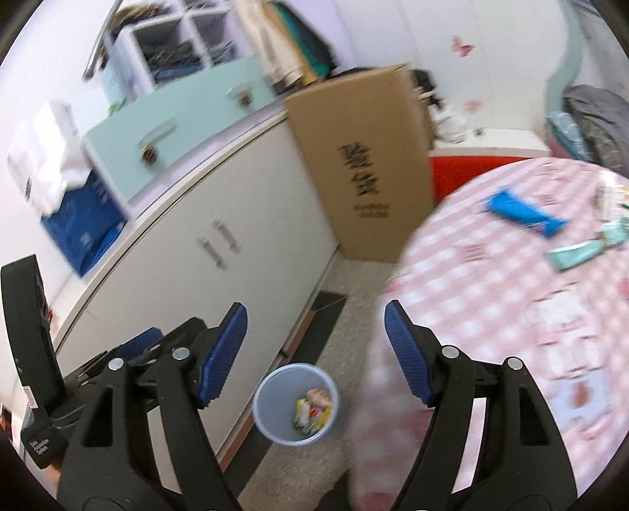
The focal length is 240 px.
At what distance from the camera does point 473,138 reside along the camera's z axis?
0.960 metres

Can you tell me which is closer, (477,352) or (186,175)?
(477,352)

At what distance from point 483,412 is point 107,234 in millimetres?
803

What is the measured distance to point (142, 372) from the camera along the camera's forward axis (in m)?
0.061

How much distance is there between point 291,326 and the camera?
3.102ft

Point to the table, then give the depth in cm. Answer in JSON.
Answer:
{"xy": [491, 315], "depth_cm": 13.9}

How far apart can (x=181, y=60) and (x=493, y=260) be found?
3.019 ft

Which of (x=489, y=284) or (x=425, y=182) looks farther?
(x=425, y=182)

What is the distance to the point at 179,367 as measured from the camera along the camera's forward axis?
0.062 metres

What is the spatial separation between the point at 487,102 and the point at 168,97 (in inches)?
57.64

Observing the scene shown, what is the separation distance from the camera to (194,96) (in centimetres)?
59.5

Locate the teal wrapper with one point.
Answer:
(577,254)

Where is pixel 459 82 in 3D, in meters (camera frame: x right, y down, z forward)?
(0.768, -0.857, 0.921)

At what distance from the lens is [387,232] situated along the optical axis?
100.1cm

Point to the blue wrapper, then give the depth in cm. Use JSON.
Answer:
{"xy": [524, 214], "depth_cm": 17.4}

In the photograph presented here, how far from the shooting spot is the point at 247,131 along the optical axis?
807 millimetres

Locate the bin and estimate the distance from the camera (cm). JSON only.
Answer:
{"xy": [295, 405], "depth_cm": 69.7}

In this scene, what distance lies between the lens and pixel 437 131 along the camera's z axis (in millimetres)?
1011

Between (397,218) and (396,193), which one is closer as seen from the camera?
(396,193)

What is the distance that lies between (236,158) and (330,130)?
1.091 feet

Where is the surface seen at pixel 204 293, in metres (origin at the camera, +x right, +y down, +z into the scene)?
(-0.307, 0.141, 0.609)
